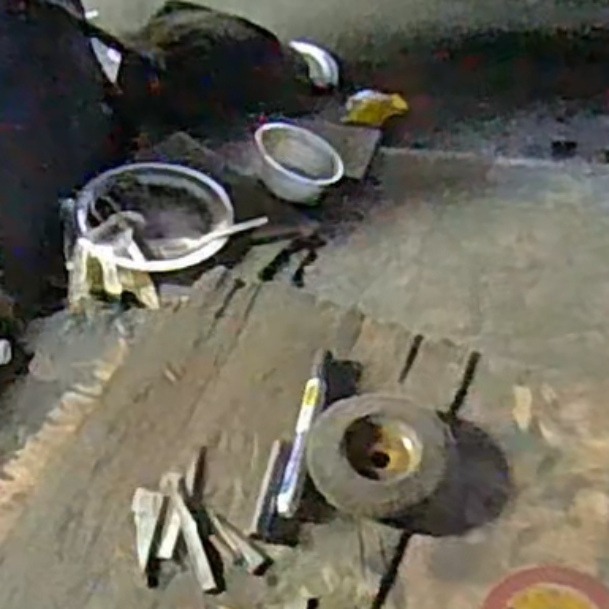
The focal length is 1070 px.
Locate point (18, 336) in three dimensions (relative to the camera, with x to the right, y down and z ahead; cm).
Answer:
(-37.8, 4.2, 142.2)

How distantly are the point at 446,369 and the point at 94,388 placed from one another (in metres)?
0.27

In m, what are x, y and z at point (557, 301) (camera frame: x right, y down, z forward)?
(0.337, -0.004, 1.408)

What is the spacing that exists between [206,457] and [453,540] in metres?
0.18

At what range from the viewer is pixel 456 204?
150.0 cm

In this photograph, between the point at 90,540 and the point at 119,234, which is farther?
the point at 119,234

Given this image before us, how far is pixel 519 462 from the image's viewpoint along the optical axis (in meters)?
0.77

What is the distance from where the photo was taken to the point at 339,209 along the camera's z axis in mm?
1526

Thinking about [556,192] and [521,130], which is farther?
[521,130]

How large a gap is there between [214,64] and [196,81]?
43 millimetres

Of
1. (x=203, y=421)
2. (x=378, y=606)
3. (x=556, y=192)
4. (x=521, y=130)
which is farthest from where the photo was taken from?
(x=521, y=130)

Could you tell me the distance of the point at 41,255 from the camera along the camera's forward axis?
1.44m

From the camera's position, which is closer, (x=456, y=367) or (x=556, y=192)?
(x=456, y=367)

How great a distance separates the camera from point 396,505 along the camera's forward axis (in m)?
0.74

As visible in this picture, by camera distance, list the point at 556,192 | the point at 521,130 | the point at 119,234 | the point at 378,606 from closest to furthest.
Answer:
the point at 378,606 → the point at 119,234 → the point at 556,192 → the point at 521,130

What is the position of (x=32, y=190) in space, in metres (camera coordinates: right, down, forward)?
(-0.358, -0.150, 1.413)

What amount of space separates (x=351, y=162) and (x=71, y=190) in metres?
0.41

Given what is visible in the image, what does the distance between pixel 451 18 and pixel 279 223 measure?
3.133 ft

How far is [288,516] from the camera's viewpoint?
0.73m

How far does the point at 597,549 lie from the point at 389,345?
0.22m

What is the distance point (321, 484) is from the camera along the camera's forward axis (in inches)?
29.27

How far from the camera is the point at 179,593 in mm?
695

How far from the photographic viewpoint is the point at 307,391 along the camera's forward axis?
798 mm
